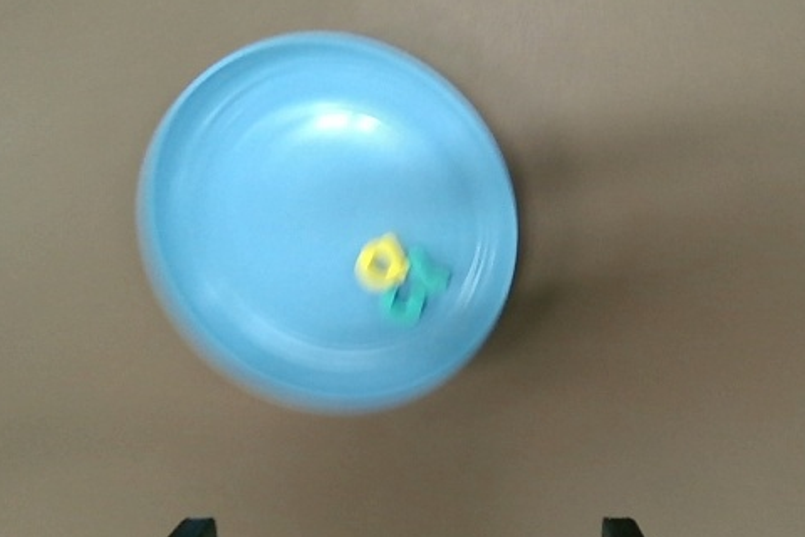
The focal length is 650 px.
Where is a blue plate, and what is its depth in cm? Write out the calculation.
Pixel: (316, 145)
Edges: (168, 114), (490, 329)
Span in the image = sqrt((490 - 168)^2 + (329 - 114)^2) = 387 px
Physical span ≈ 19.9 cm
Distance from the camera = focal length * physical span / span in the image = 650 * 19.9 / 387 = 33.4 cm
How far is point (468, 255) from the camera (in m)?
0.35
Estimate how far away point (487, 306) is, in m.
0.35
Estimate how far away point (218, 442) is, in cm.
40.6
